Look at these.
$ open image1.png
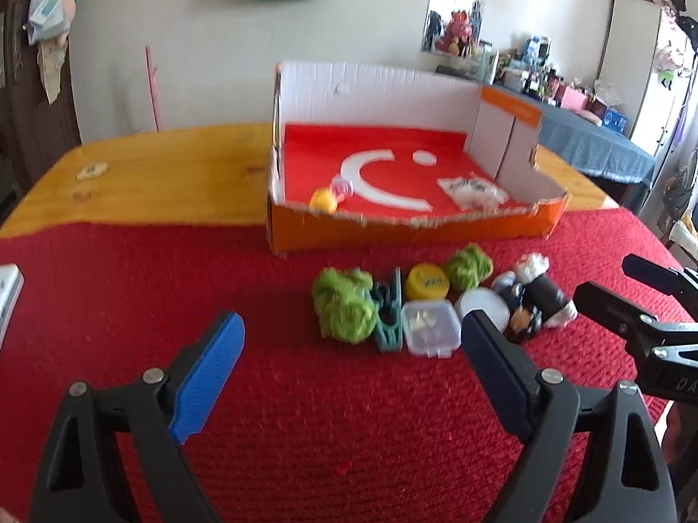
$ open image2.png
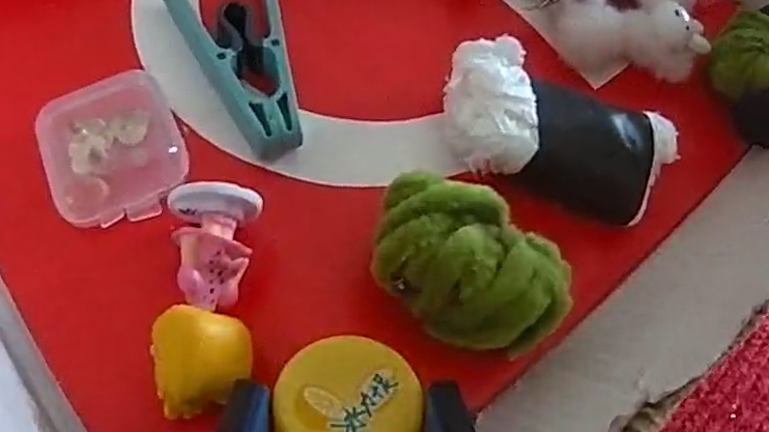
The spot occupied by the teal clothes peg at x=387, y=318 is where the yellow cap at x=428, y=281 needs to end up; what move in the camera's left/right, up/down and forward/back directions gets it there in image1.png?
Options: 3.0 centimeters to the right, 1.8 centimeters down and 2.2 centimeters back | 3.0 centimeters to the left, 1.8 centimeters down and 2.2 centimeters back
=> 3.0 centimeters to the left, 1.8 centimeters down and 2.2 centimeters back
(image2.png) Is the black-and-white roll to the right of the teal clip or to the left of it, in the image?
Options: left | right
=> right
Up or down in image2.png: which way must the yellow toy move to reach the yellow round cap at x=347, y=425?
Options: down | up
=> down
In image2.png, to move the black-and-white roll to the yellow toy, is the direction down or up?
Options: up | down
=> down
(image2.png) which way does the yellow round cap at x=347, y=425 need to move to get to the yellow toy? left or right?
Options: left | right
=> left
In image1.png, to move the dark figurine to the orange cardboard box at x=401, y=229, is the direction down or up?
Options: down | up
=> up
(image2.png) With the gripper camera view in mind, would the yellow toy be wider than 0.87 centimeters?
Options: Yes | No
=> Yes
